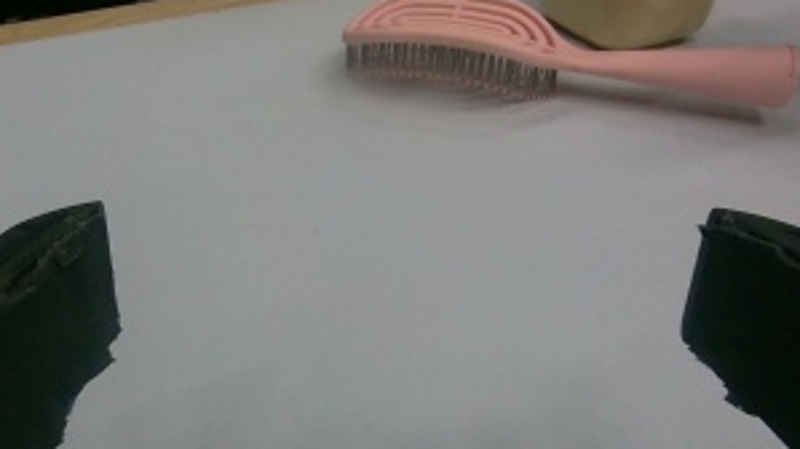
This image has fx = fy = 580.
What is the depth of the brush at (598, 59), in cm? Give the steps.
Physical span ≈ 21.9 cm
Endpoints: (353, 23), (792, 88)
Span in the image = √((792 − 353)² + (88 − 23)²) = 444 px
Depth = focal length × physical span ÷ span in the image = 580 × 21.9 ÷ 444 = 28.6 cm
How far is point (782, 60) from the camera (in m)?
0.271
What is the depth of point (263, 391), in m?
0.179
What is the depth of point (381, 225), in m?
0.236
